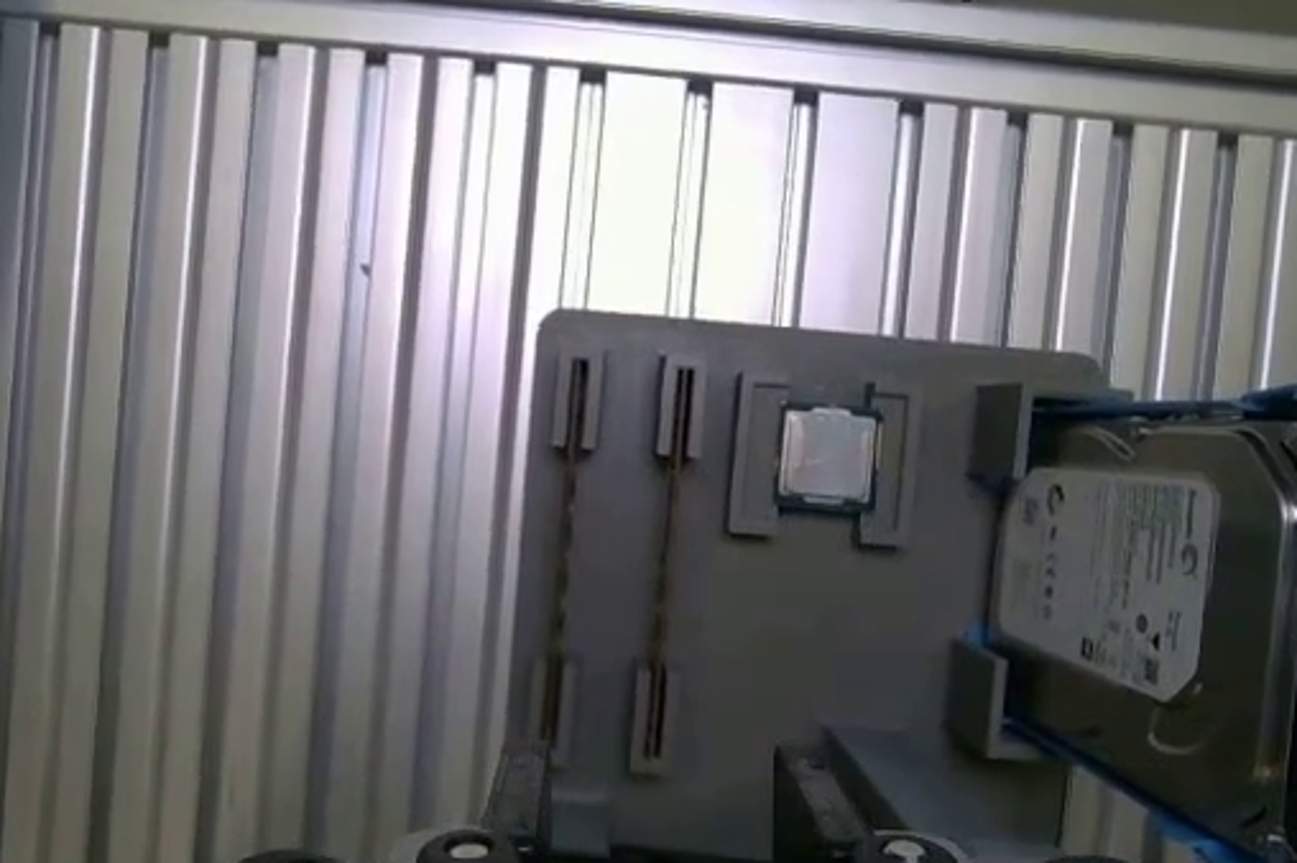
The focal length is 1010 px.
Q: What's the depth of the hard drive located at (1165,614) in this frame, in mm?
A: 263mm
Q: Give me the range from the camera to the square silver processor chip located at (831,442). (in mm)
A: 354mm
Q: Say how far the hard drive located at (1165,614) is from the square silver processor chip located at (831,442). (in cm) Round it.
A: 12cm
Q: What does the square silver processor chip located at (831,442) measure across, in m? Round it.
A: 0.03m
